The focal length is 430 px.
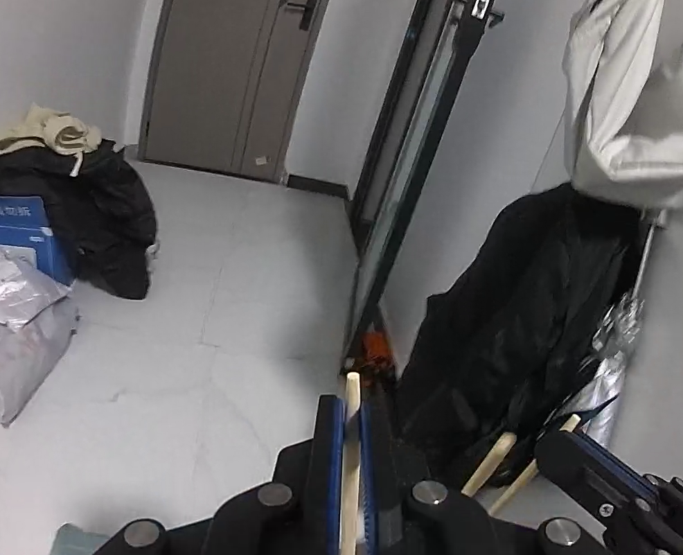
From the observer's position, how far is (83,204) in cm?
94.1

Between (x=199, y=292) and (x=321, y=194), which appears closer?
(x=199, y=292)

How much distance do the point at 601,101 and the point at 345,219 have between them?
185.5 cm

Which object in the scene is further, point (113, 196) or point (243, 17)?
point (243, 17)

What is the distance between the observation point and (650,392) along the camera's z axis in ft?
1.206

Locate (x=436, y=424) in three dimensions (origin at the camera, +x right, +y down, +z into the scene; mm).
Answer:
(118, 182, 501)

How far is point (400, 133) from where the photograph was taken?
1731 mm

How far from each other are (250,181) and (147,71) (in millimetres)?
863

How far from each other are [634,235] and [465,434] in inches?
12.01

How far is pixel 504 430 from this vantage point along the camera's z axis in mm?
445

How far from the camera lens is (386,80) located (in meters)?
2.079

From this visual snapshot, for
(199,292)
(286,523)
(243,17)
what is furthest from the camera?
(243,17)

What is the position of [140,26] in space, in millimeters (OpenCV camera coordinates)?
(-1029, -1309, 1749)

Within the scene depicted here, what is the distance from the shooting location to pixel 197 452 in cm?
81.3

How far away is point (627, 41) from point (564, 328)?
0.297 meters

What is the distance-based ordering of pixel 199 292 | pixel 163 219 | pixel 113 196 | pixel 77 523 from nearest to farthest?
1. pixel 77 523
2. pixel 113 196
3. pixel 199 292
4. pixel 163 219

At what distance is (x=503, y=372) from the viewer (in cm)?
42.4

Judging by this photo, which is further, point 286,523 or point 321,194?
point 321,194

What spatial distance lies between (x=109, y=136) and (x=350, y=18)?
1344 millimetres

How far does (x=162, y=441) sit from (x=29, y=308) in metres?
0.453

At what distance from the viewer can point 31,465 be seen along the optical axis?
0.628m

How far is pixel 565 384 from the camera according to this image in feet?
1.353

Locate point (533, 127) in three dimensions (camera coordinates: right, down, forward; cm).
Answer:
(33.8, -27.3, 67.5)
